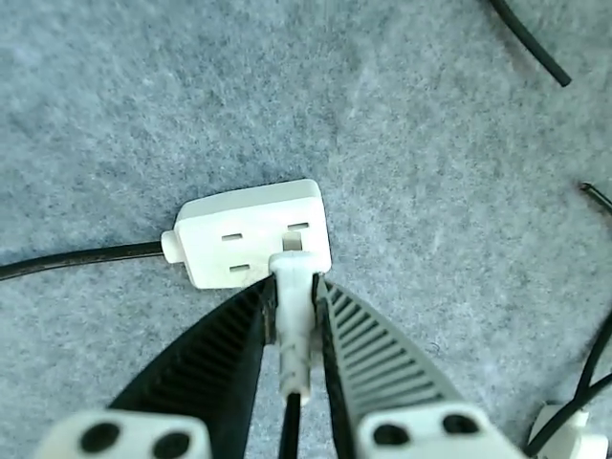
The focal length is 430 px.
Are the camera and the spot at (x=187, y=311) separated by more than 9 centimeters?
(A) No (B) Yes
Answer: B
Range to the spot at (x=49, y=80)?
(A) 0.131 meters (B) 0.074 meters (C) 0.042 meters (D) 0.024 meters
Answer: A
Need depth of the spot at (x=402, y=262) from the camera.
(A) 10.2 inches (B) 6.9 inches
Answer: B
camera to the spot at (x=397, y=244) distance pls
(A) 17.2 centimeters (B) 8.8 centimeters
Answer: A
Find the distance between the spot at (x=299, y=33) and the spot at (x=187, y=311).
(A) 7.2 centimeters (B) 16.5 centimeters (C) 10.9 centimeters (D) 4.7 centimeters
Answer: C
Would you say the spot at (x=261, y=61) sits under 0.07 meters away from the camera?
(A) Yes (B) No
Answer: B
